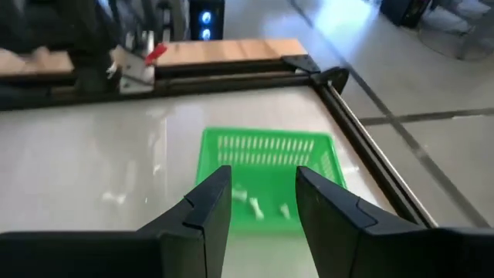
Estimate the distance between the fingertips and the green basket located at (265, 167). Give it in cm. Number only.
21.6
